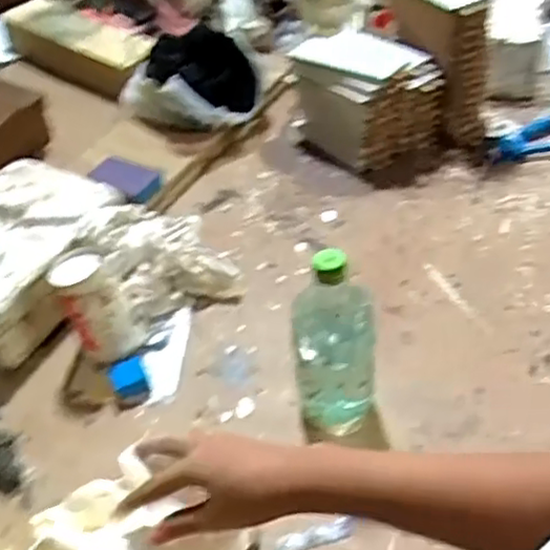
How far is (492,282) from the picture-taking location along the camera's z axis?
0.890 metres

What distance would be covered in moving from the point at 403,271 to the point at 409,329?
9.6 cm

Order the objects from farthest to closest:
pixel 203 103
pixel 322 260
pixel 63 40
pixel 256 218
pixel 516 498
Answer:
pixel 63 40 → pixel 203 103 → pixel 256 218 → pixel 322 260 → pixel 516 498

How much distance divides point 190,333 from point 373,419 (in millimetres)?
260

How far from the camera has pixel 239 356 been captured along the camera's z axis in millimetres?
847

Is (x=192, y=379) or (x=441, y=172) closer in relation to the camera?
(x=192, y=379)

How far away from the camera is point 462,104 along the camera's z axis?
110.1cm

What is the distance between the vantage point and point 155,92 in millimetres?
1173

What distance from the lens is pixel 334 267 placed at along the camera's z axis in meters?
0.638

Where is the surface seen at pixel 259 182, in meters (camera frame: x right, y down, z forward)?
(-0.024, -0.147, 1.117)

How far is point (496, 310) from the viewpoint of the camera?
2.810 ft

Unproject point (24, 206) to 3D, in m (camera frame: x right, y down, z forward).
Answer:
(-0.342, -0.094, 0.950)

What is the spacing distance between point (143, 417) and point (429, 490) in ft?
1.284

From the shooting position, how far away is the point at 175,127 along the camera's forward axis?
1.214m

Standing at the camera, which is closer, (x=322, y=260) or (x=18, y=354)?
(x=322, y=260)

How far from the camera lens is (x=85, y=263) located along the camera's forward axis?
798 millimetres

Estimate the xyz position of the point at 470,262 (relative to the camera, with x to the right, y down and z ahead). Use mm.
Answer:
(254, -16, 925)

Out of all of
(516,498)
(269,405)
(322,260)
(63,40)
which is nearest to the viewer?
(516,498)

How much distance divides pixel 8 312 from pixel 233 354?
26.8cm

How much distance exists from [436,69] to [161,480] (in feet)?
2.550

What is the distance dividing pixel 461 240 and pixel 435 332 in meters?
0.178

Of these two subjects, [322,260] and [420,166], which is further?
[420,166]

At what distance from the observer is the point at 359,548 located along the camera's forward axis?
650mm
